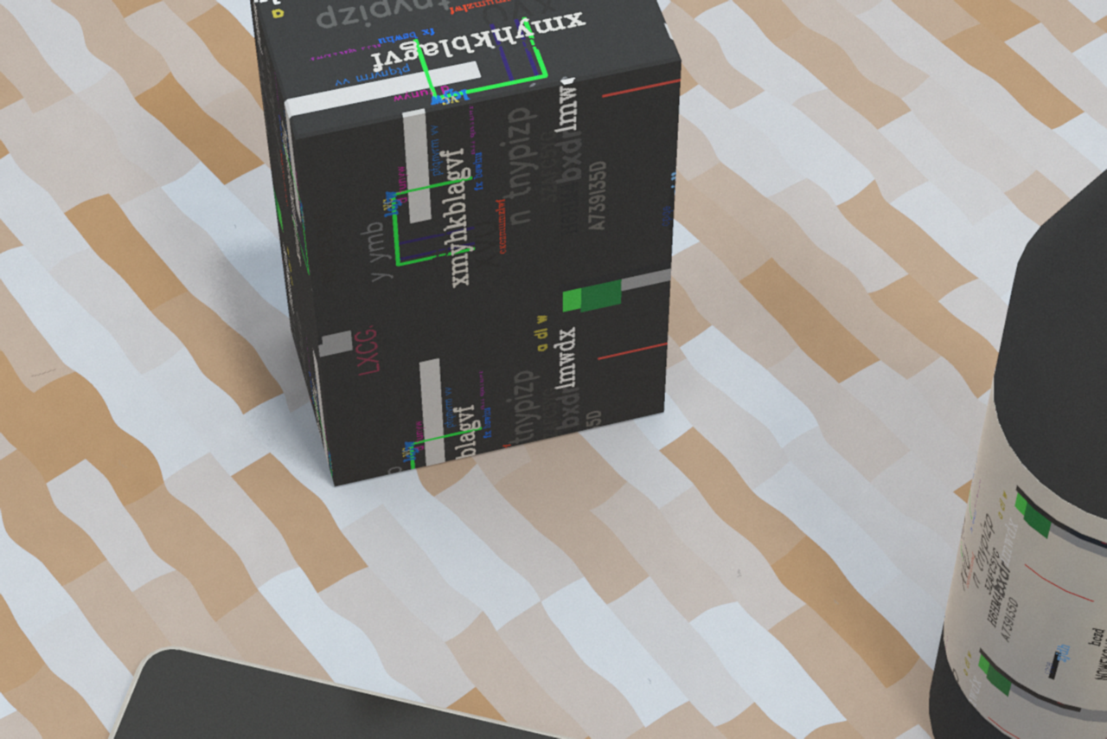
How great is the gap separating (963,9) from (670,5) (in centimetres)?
10.0

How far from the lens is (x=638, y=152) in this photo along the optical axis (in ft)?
2.504

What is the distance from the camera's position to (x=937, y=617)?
2.689ft

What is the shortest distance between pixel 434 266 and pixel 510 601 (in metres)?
0.108

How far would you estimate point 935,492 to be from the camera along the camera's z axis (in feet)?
2.776

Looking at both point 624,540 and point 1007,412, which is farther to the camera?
point 624,540

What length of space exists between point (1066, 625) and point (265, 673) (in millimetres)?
233

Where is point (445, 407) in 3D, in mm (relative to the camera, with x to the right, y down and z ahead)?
(-32, 11, 830)

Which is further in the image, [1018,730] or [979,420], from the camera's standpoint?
[979,420]

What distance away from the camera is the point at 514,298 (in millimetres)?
798

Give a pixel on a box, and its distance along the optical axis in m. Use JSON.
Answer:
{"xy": [471, 217], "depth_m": 0.766}

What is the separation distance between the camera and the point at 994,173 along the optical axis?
92.2 cm

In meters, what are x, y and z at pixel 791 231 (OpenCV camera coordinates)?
(0.077, -0.044, 0.907)

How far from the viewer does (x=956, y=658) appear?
755mm

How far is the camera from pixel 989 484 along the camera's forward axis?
0.694 metres

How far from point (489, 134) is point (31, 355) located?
20.8 centimetres

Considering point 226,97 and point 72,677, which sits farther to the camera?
point 226,97

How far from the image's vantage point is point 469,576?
82.9cm
